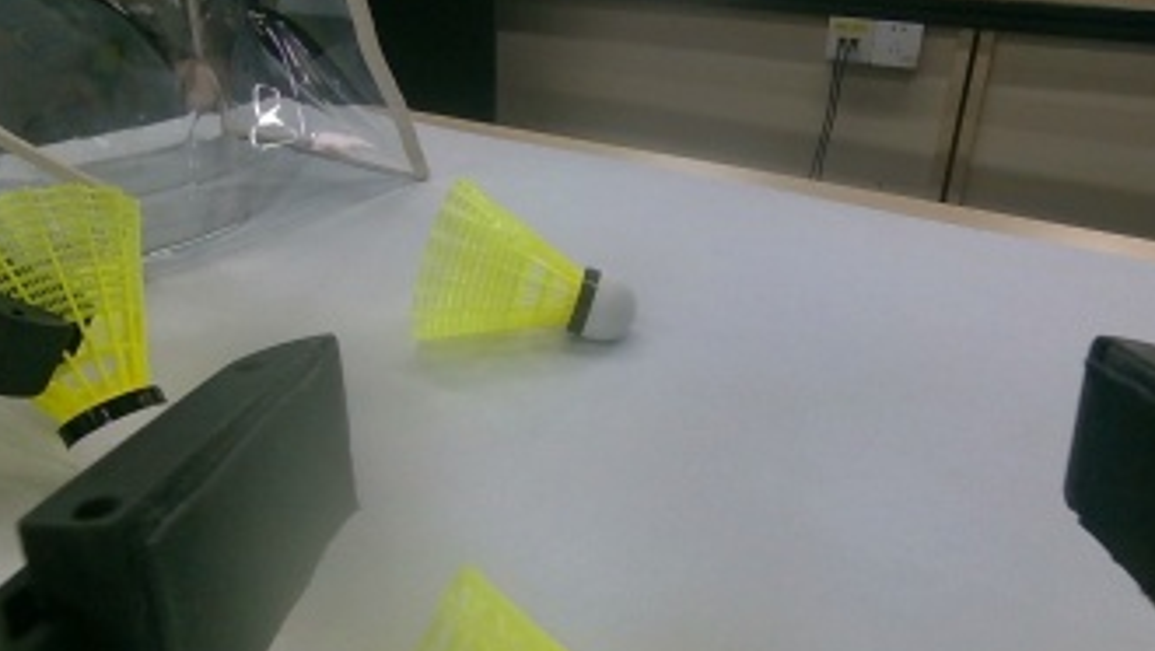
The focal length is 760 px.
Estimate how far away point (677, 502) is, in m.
0.215
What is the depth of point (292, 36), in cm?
39.9
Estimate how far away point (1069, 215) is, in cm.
143.5
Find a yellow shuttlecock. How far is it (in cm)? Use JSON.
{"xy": [40, 243], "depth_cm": 20.9}
